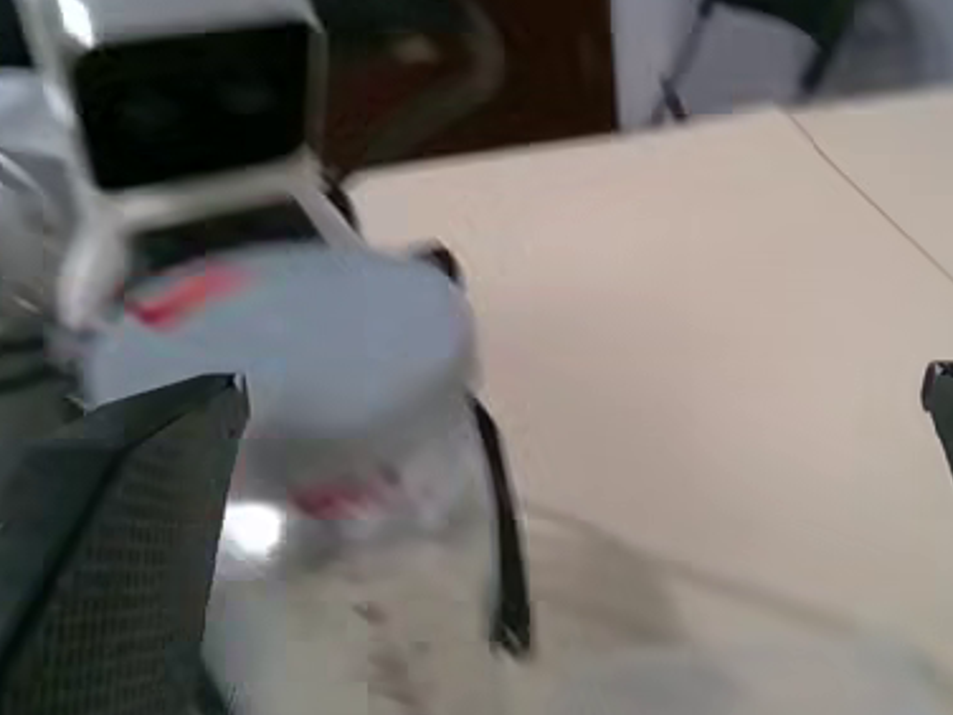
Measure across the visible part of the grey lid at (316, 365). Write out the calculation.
Physical span ≈ 4.9 cm
Edge pixels: (87, 365), (472, 365)
Span in the image = 472 - 87 = 385 px
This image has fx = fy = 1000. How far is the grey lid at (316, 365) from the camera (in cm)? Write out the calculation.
Depth = focal length · physical span / span in the image = 1000 · 4.9 / 385 = 12.7 cm
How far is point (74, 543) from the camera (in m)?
0.064
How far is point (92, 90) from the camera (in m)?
0.162
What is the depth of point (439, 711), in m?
0.137
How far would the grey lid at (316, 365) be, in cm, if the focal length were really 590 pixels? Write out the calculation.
Depth = focal length · physical span / span in the image = 590 · 4.9 / 385 = 7.5 cm
